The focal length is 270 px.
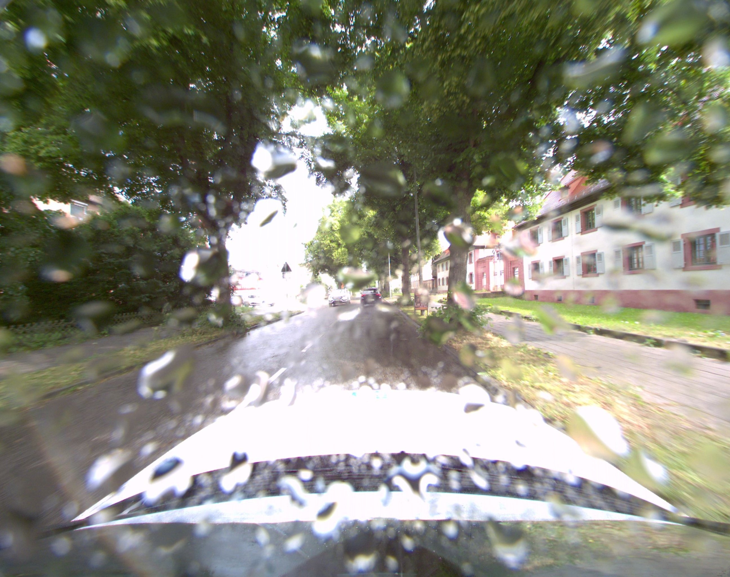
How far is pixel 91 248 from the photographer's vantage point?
12472 mm

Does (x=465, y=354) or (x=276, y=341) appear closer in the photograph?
(x=465, y=354)

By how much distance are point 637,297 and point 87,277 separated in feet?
90.6

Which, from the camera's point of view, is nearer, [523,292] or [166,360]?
[166,360]

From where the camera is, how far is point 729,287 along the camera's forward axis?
11464 mm

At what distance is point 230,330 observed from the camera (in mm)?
10100

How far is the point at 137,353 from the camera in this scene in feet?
22.3

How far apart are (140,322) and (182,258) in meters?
5.64

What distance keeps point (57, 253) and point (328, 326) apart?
473 inches

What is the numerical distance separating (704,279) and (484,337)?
13468 mm

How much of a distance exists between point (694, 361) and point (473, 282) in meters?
36.7

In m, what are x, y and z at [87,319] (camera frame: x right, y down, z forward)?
(-11.75, 1.31, 11.34)

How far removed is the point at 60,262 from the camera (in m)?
10.9

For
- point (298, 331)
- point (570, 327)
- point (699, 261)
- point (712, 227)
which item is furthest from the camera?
point (699, 261)

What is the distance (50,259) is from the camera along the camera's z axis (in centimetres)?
949

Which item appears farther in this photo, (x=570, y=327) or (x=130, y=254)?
(x=130, y=254)

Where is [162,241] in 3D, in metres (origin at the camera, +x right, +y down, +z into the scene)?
(-12.20, -2.64, 16.05)

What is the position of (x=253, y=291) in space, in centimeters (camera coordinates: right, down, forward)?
(-1618, 59, 3788)

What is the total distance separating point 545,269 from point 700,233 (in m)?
11.1

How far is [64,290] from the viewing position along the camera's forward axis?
10.9m

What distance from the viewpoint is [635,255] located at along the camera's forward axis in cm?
1595

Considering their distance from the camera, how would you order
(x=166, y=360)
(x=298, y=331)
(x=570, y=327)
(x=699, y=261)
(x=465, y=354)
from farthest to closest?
(x=699, y=261) → (x=298, y=331) → (x=570, y=327) → (x=166, y=360) → (x=465, y=354)

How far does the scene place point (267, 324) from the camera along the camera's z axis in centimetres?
1324
